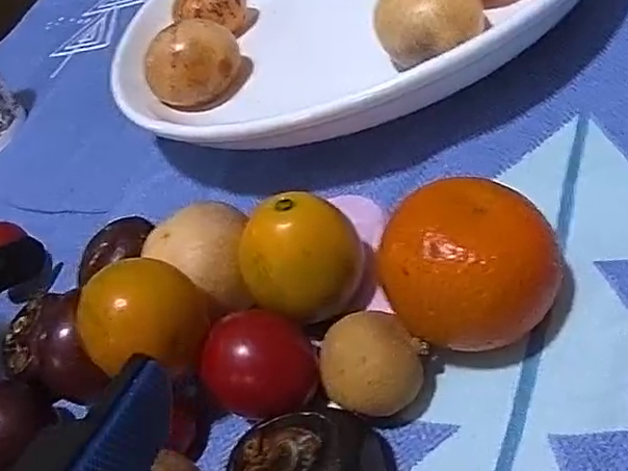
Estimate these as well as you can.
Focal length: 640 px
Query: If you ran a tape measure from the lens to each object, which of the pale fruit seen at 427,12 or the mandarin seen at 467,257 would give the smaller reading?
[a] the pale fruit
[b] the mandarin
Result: b
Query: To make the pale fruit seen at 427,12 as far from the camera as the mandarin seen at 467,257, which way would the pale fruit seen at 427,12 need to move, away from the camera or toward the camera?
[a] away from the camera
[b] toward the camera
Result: b
